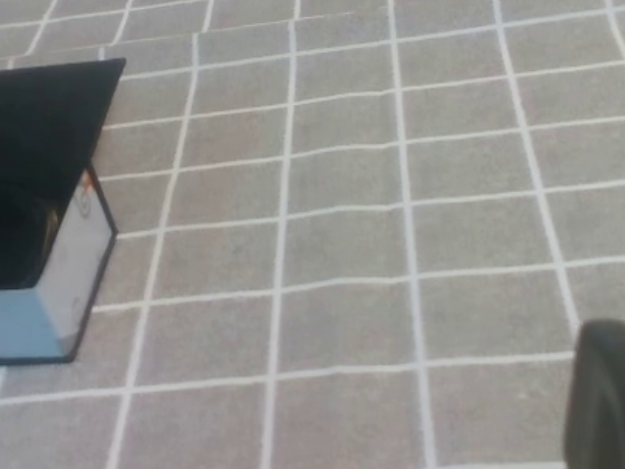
The spot at pixel column 387, row 451 appears at a camera distance of 28.3 cm.
The nearer to the camera, of the spot at pixel column 403, row 226 and the spot at pixel column 525, row 33, is the spot at pixel column 403, row 226.
The camera depth at the spot at pixel column 321, row 386 is 30.5 cm.
The direct distance between the spot at pixel column 387, row 451 and the spot at pixel column 403, row 226 works out to 10.0 cm.
Comparing how far the spot at pixel column 529, row 330 and the spot at pixel column 587, row 150 are from the camera, the nearer is the spot at pixel column 529, row 330.
The depth of the spot at pixel column 93, row 177 is 35.9 cm.
The distance separating the spot at pixel column 529, row 330 and the spot at pixel column 321, row 386 is roughly 7.0 cm.
Going straight from the spot at pixel column 587, row 150 to the spot at pixel column 525, row 33 covers 9.4 cm.
